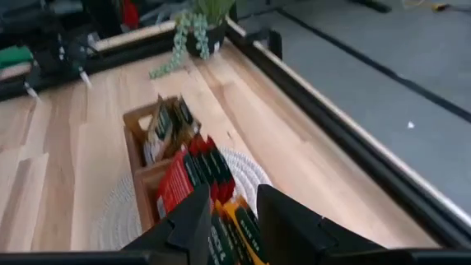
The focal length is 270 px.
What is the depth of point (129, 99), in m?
0.468
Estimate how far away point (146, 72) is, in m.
0.531
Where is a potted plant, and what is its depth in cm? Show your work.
Position in the image: (201, 25)
Edge pixels: (175, 31), (217, 50)
Apparent size = √((217 − 175)² + (50 − 31)²) = 46 px
True size ≈ 8.7 cm
Depth = focal length × true size / apparent size = 270 × 8.7 / 46 = 51.1 cm
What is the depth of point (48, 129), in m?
0.441
